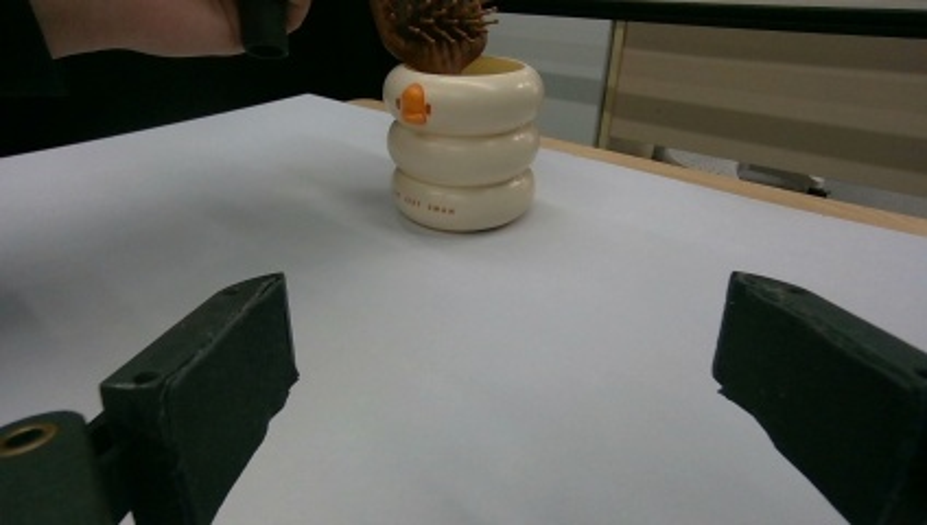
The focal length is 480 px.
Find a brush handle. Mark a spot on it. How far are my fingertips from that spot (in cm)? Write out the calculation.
Where the fingertips would meet: at (499, 298), depth ≈ 11.2 cm
Brush handle: at (261, 38), depth ≈ 27.4 cm
Ahead = object depth - fingertip depth = 27.4 - 11.2 = 16.2 cm
Right of the fingertips ≈ -12.5 cm
Down from the fingertips ≈ -13.9 cm
Total distance = √(ahead² + right² + down²) = √(16.2² + (-12.5)² + (-13.9)²) = 24.7 cm
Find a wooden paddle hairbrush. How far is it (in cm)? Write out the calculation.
Location: (433, 29)
Opposite edges: (381, 37), (486, 37)
Size in pixels = 486 - 381 = 105 px
Physical size ≈ 6.8 cm
Distance from the camera = focal length · physical size / size in pixels = 480 · 6.8 / 105 = 31.1 cm
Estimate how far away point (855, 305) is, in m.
0.25
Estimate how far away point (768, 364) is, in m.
0.08
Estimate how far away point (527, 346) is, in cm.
22.6
